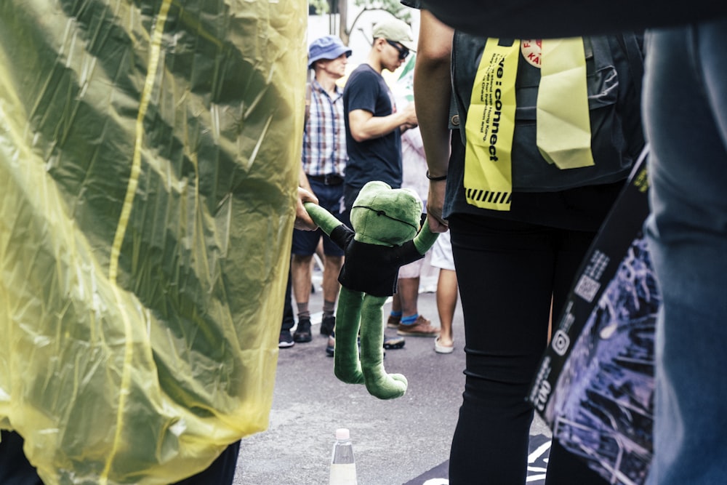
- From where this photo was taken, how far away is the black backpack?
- 2.99 meters
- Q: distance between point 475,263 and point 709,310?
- 0.99 meters
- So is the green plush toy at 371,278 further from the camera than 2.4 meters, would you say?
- Yes
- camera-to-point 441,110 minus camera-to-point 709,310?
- 1.15 meters
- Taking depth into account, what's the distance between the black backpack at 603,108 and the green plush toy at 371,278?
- 0.76 meters
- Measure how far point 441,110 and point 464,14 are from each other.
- 1.14 meters
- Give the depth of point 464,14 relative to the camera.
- 2.21 meters
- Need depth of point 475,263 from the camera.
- 3.14 meters
